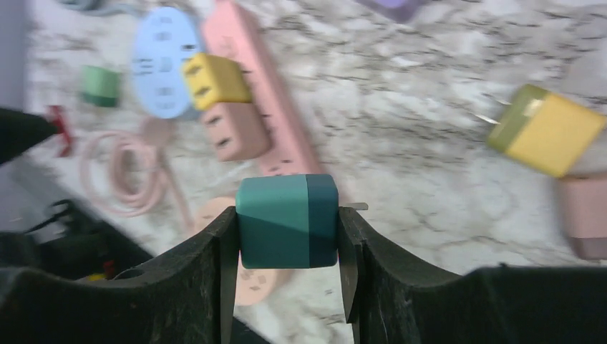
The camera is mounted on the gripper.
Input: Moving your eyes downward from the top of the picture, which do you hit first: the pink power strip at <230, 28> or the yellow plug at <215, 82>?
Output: the pink power strip
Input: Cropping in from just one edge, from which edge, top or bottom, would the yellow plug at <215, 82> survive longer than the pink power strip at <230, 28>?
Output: top
